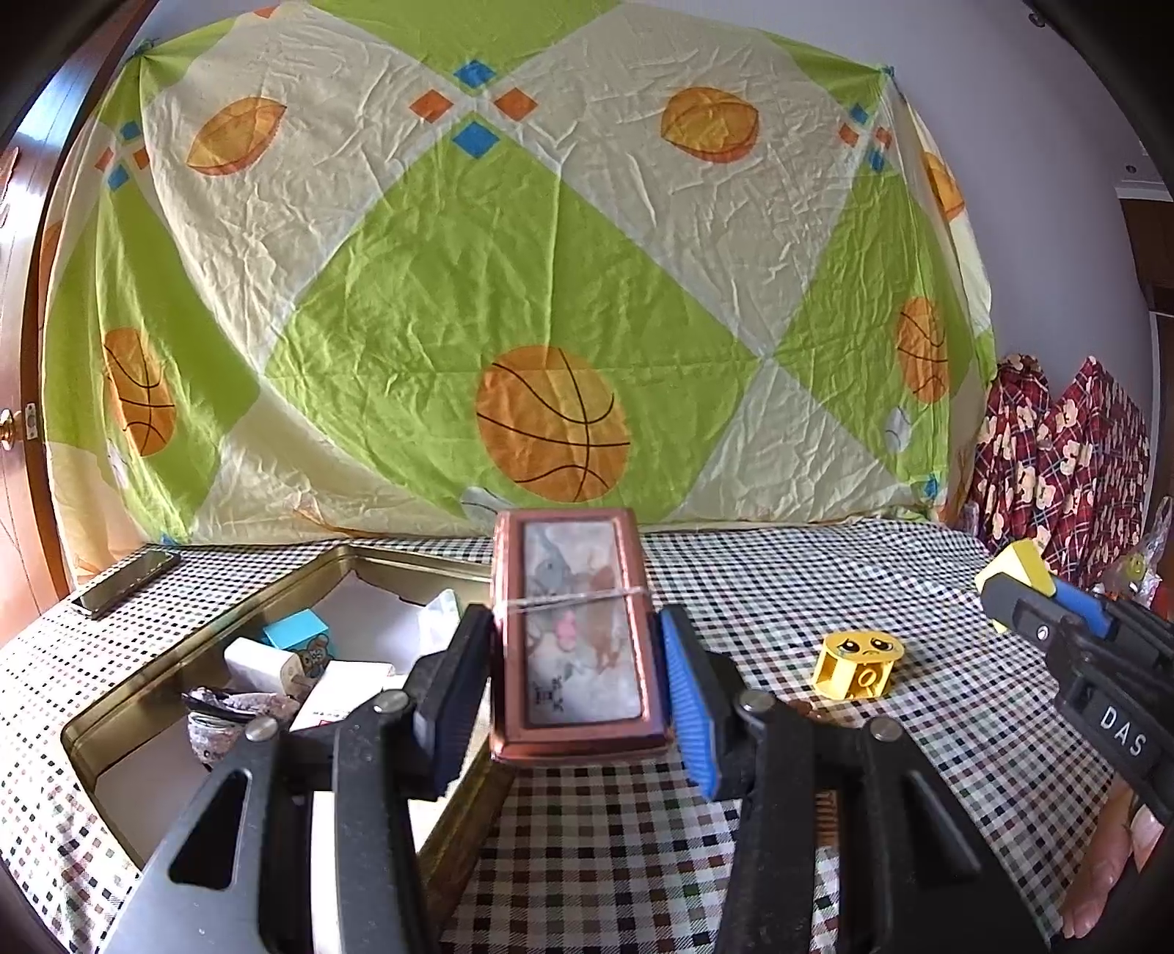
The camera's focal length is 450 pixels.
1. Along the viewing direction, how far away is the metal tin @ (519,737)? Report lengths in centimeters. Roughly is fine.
9 cm
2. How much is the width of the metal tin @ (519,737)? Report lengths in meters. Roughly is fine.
0.04 m
